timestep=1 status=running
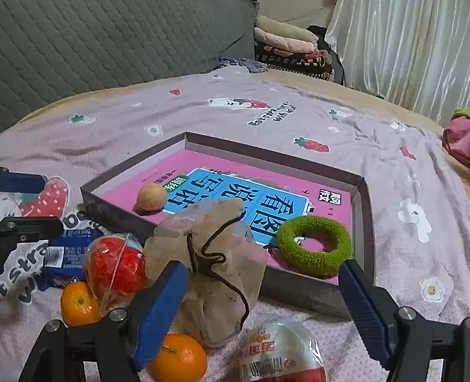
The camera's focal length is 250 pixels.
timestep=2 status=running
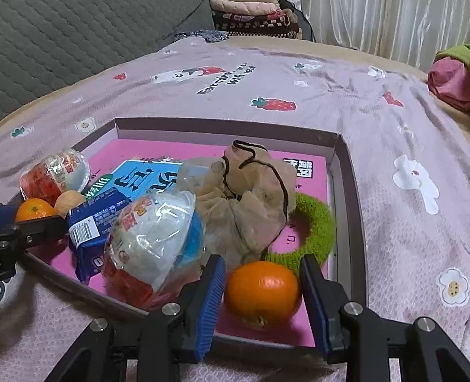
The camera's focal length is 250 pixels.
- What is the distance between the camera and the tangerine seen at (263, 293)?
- Around 96 millimeters.
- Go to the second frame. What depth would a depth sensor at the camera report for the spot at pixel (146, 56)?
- Around 760 millimeters.
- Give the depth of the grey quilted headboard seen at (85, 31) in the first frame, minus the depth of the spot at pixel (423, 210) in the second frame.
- 416 millimeters.
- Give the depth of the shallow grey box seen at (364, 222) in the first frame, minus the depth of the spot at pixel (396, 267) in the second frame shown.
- 110 millimeters.
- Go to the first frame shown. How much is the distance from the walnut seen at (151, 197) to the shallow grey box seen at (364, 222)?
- Around 236 millimeters.
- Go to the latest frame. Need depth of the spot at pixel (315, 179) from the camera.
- Around 227 millimeters.
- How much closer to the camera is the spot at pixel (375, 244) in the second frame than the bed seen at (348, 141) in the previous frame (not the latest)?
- 383 millimeters.
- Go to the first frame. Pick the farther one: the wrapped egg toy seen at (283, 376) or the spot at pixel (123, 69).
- The spot at pixel (123, 69).
